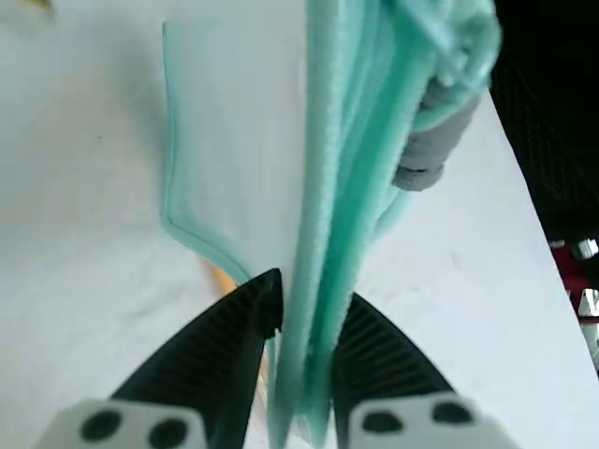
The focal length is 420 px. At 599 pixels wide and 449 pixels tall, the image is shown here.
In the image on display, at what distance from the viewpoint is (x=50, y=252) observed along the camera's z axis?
222mm

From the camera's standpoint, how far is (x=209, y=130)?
0.197 metres

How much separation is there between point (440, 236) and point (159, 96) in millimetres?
253

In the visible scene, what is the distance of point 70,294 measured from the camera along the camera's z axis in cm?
22.3

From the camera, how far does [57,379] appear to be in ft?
0.706

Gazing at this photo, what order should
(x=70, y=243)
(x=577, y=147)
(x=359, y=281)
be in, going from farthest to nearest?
1. (x=577, y=147)
2. (x=359, y=281)
3. (x=70, y=243)

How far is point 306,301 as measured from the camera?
0.269 feet

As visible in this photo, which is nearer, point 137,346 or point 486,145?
point 137,346

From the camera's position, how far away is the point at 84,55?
0.246 metres

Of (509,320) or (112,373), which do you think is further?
(509,320)

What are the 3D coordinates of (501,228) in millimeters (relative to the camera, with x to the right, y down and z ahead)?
(188, 4, 413)

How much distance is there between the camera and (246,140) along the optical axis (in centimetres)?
19.6

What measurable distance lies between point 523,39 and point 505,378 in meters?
0.480

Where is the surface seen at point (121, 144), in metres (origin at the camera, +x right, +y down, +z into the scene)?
(-0.109, -0.047, 0.248)

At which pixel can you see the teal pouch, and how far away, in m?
(235, 123), 0.197 m

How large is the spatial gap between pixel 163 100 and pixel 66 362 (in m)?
0.145

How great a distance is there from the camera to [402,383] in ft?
0.223

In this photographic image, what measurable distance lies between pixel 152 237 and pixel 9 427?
0.376 feet
